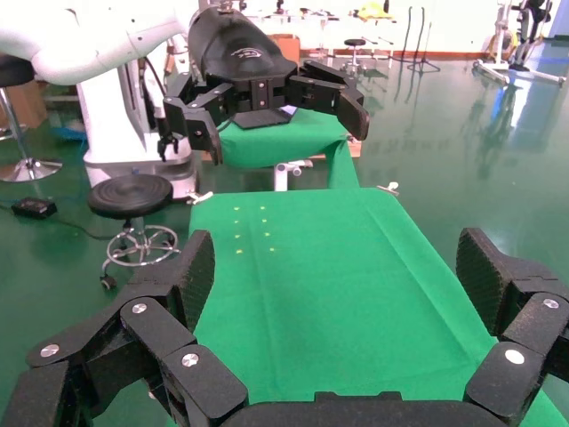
Operator: Depth check: is the spot at pixel (291, 288) in front of the spot at pixel (156, 324) from the camera's point of view? (Y/N)
Robot: N
Operator: what depth is the spot at pixel (124, 113) at
Measure in cm.
Robot: Approximately 180.2 cm
Operator: Is the spot at pixel (27, 233) set back farther from the camera than the spot at pixel (404, 243)? (Y/N)
Robot: Y
Operator: Please tell me the depth of the spot at pixel (364, 332) as seen from the camera. Measure in cm.
Robot: Approximately 65.6 cm
Operator: How long would a straight line from the spot at pixel (291, 288) to the spot at pixel (156, 324) be, in cm?
Robot: Approximately 66.5 cm
Operator: Find the real distance, not the image one, between the spot at pixel (315, 341) and the spot at pixel (124, 113). Measure in cm.
Robot: Approximately 154.1 cm
Operator: Depth to the spot at pixel (315, 341), please. Measure in cm.
Robot: Approximately 64.2 cm
